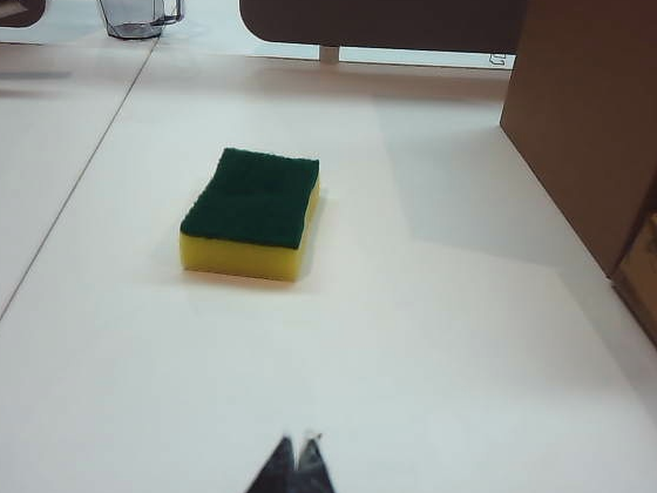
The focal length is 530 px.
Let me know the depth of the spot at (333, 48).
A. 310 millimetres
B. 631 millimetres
B
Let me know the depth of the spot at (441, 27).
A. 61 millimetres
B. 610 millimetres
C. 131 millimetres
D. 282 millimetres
B
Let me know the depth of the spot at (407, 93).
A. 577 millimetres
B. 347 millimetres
A
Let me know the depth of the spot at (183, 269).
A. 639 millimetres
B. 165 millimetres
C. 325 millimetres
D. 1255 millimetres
C
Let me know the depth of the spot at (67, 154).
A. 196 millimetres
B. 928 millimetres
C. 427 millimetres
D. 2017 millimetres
C
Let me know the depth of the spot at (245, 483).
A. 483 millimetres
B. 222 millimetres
B
